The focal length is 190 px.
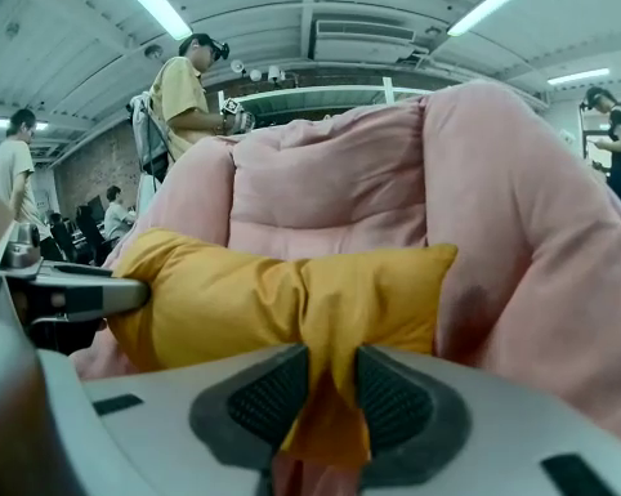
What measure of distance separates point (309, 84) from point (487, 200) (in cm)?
318.2

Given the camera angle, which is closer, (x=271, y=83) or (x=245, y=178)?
(x=245, y=178)

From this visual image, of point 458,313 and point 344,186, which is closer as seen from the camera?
point 458,313

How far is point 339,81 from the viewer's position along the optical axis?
2307mm

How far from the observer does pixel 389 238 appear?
24.2cm

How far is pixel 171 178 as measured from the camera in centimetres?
34.2

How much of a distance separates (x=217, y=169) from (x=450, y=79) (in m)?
4.142

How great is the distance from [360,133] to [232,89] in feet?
10.336

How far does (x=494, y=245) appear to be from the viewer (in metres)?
0.126

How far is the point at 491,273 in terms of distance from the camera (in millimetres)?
127

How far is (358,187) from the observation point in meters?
0.265

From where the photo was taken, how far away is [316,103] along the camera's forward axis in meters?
2.226

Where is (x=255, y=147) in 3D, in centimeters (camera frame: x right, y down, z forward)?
(-10.5, -18.6, 33.8)

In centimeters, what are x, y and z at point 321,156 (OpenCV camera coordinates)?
(1.4, -13.9, 27.9)

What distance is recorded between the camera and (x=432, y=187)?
0.714 ft

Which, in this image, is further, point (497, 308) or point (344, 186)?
point (344, 186)

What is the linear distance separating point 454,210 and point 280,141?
12.03 inches
